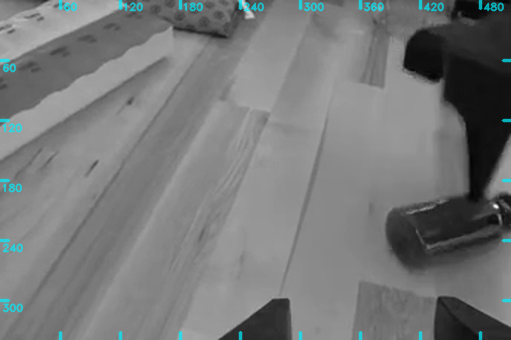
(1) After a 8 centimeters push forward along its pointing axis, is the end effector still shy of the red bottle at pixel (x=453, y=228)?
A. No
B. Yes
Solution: B.
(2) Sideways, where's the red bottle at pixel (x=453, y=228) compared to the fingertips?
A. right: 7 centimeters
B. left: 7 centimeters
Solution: A.
